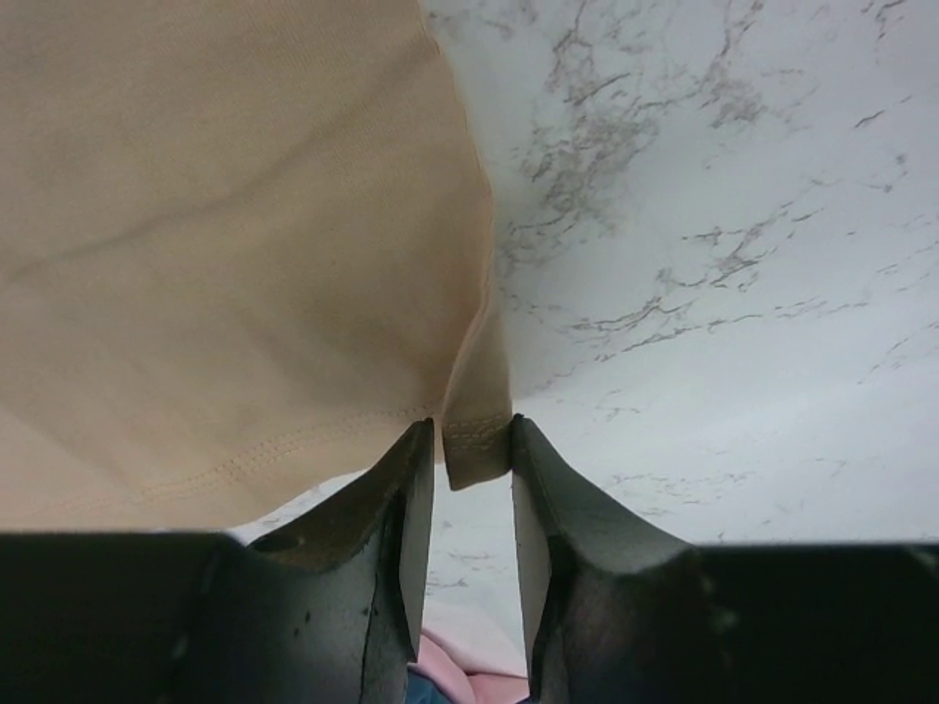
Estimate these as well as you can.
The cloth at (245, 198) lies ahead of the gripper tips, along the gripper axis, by 16 millimeters.
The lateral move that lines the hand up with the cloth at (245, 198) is 44 millimeters to the left.
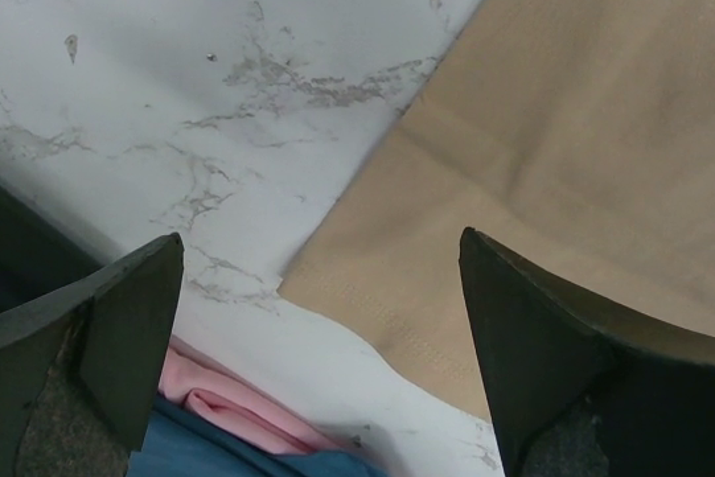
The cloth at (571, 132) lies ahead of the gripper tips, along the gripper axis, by 30 millimeters.
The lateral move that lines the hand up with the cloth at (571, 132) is 77 millimeters to the right.
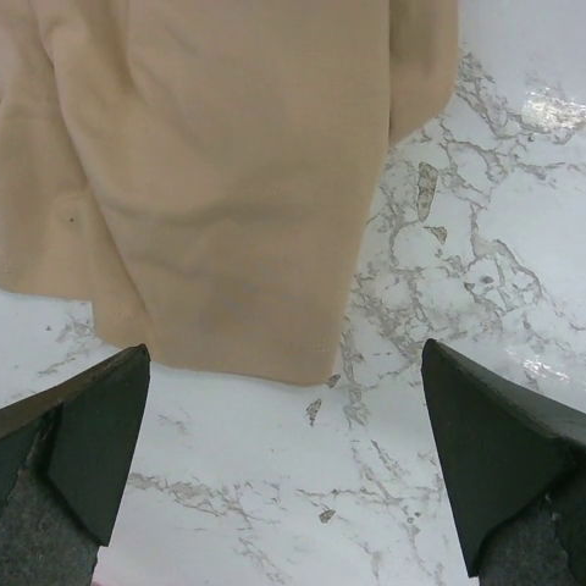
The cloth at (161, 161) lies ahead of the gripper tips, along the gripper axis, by 117 millimeters.
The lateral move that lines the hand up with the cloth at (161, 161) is 60 millimeters to the left.
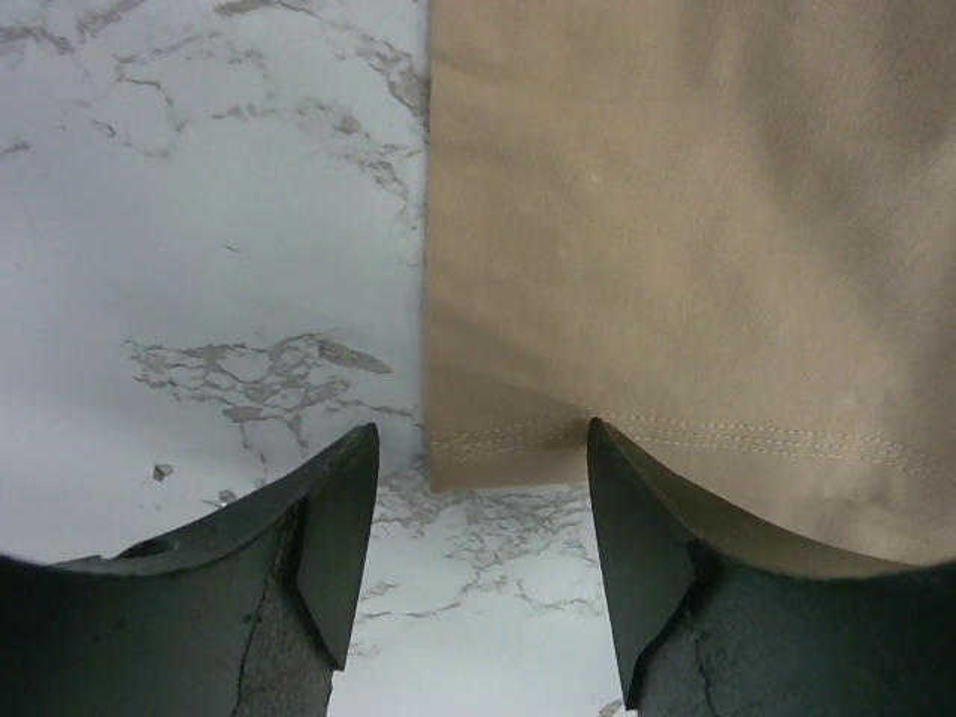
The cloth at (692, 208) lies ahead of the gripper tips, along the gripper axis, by 29 millimeters.
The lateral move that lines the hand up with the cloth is 48 millimeters to the right.
